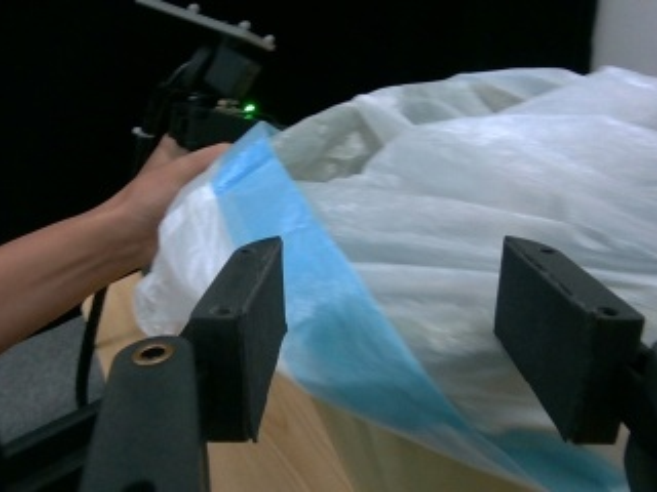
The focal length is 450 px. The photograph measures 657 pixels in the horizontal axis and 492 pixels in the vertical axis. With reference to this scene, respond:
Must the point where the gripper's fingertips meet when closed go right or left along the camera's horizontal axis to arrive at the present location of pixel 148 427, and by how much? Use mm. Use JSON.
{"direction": "left", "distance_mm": 37}

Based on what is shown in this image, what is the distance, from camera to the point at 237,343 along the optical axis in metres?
0.072

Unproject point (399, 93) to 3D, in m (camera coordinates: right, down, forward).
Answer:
(0.042, -0.091, 0.263)

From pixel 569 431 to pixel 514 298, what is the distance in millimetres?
29

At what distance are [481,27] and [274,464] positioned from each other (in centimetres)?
149.4

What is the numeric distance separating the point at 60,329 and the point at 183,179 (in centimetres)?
146.6

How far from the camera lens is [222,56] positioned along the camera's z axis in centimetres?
31.0

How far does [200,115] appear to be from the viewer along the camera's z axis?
0.304m

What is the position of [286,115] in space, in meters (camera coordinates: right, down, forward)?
(-0.121, -0.381, 1.310)

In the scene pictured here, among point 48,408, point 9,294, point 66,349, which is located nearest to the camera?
point 9,294

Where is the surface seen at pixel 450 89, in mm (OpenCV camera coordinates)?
(72, -93, 259)

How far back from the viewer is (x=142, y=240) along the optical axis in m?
0.319

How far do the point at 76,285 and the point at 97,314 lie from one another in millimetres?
106

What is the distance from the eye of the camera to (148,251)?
32.6 cm

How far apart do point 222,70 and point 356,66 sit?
3.756 ft

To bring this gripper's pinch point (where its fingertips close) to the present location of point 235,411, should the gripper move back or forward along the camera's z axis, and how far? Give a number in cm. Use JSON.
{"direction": "back", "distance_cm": 3.6}

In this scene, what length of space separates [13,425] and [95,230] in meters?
1.197

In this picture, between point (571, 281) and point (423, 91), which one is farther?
point (423, 91)

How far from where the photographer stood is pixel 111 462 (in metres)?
0.053

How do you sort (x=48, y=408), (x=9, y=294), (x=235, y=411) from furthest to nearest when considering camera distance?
(x=48, y=408) → (x=9, y=294) → (x=235, y=411)

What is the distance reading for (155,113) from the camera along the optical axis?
1.164 ft

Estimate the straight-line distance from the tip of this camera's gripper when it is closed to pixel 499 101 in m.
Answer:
0.181

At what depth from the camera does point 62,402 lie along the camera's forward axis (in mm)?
1238

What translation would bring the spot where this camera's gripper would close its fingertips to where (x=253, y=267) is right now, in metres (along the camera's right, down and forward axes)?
(-0.030, -0.002, -0.021)

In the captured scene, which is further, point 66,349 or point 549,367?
point 66,349

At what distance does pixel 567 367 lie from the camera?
0.075m

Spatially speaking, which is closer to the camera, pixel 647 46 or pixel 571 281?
pixel 571 281
